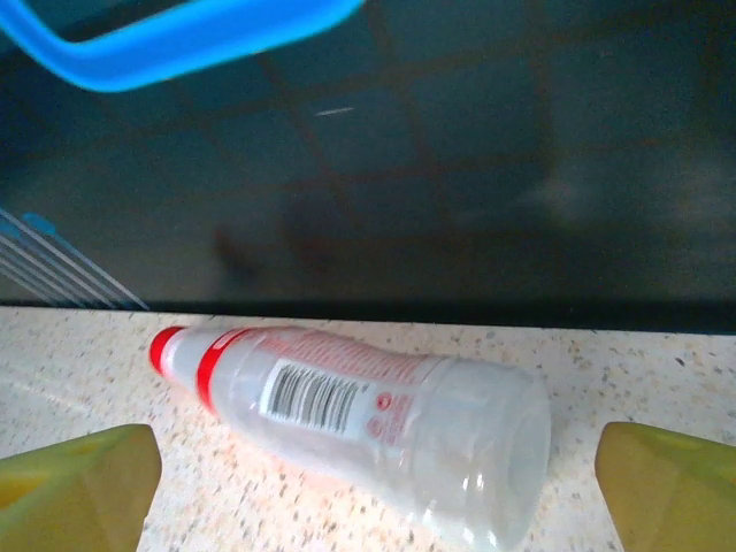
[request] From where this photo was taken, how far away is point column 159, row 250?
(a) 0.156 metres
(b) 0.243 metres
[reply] (b) 0.243 metres
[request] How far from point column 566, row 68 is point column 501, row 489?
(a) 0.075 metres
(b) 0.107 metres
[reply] (b) 0.107 metres
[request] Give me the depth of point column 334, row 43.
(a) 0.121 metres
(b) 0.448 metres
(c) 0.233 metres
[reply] (a) 0.121 metres
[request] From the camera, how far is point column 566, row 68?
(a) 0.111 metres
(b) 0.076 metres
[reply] (a) 0.111 metres
